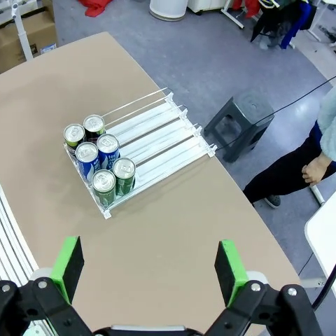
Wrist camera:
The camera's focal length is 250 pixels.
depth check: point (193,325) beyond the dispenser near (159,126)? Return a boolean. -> false
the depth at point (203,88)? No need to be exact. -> 207 cm
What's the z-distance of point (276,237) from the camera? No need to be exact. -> 170 cm
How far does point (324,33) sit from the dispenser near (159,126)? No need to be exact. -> 432 cm
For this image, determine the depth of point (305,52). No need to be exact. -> 278 cm
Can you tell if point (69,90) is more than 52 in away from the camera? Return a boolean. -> false
